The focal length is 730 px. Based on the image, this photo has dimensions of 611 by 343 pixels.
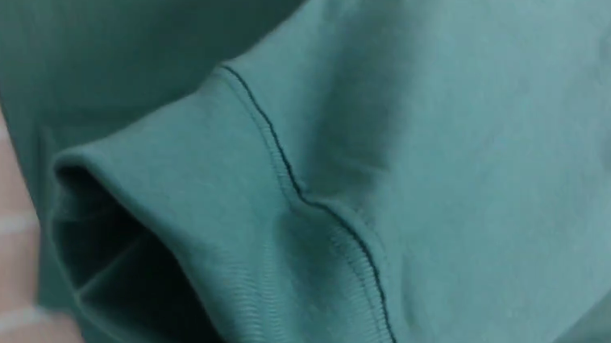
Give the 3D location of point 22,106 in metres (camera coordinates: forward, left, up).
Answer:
(0.281, 0.111, 0.026)

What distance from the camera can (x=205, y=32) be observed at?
0.993 ft

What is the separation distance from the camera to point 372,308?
0.478ft

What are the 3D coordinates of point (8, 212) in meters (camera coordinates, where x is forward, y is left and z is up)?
(0.278, 0.117, -0.016)

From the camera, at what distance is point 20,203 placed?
0.279 meters

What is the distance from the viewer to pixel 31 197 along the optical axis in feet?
0.920

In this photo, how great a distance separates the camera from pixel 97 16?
11.33 inches

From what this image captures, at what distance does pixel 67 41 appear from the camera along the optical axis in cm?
28.4

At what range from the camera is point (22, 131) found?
0.921 feet

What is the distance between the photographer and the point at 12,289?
27.4 centimetres

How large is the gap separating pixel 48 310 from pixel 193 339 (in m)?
0.156

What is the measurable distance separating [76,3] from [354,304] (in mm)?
196

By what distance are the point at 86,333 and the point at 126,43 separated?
11.8cm

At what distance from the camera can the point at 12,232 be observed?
0.277 metres

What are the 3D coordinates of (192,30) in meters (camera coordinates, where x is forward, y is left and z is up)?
(0.301, 0.047, 0.058)
